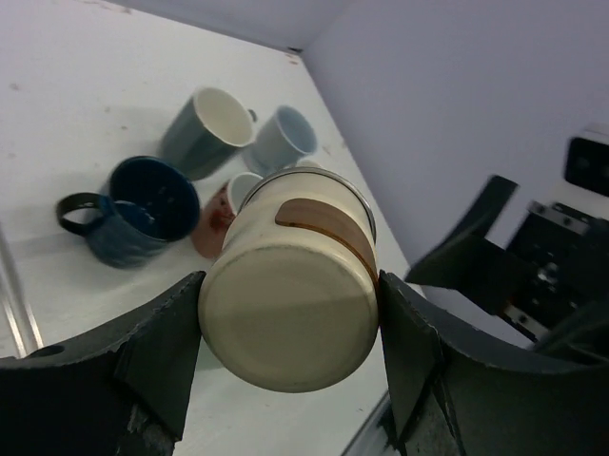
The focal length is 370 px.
For my depth test, please say which of the point at (188, 161) and the point at (247, 294) is the farther object.
Answer: point at (188, 161)
Estimate the real-world distance between the point at (388, 234) and the point at (220, 263). In centimetres, please. Leave out the unit.
Answer: 75.1
Determine whether the point at (413, 402) is located at a distance greater than 5 cm from the camera.
Answer: yes
At what distance from the camera does the point at (268, 142) appear, in centimetres? Leave out the unit.
Answer: 54.5
Which has more distance from the camera: the point at (476, 170) or the point at (220, 263)?
Answer: point at (476, 170)
camera to the point at (388, 234) distance pls
In centimetres, please. Leave out the unit.
Answer: 84.1
